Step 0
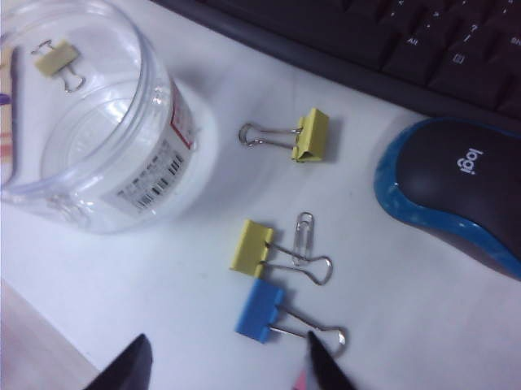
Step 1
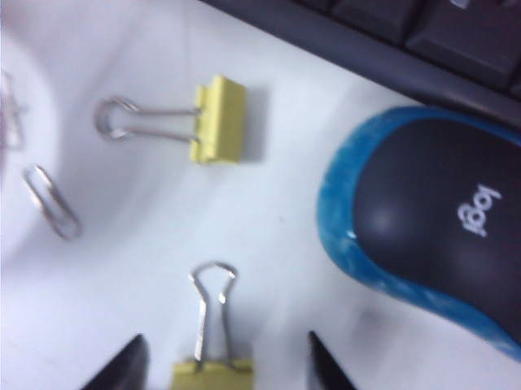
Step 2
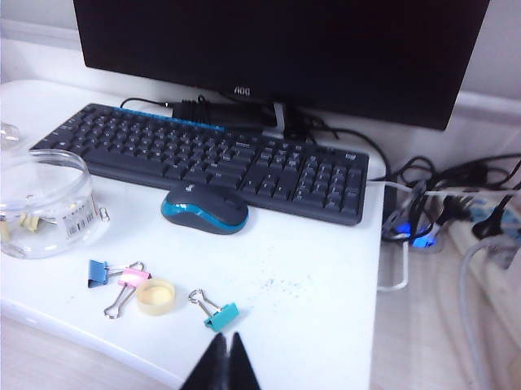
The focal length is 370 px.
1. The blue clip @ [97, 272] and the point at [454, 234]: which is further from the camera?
point at [454, 234]
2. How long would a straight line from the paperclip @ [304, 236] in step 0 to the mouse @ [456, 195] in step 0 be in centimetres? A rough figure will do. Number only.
7
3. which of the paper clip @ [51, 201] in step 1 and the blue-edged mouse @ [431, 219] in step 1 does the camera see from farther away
paper clip
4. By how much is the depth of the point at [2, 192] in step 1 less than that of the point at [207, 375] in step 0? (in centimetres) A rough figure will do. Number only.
5
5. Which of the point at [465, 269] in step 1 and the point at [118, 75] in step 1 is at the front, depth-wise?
point at [465, 269] in step 1
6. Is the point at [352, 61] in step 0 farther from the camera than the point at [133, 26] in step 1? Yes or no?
Yes
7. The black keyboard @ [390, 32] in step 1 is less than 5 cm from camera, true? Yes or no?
No
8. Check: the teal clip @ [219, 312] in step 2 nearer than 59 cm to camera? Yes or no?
Yes
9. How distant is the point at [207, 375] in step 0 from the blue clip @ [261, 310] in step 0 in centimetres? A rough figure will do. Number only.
4
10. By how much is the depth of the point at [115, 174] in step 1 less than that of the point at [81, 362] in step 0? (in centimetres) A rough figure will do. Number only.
12
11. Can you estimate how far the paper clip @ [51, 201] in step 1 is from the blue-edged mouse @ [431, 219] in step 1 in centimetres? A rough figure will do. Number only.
12
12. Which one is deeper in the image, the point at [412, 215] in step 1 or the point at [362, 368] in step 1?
point at [362, 368] in step 1
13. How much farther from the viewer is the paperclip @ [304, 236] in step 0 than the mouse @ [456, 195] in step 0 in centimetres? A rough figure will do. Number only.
4
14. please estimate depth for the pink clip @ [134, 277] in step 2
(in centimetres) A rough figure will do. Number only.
34
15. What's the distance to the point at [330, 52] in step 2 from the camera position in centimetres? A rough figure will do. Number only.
46
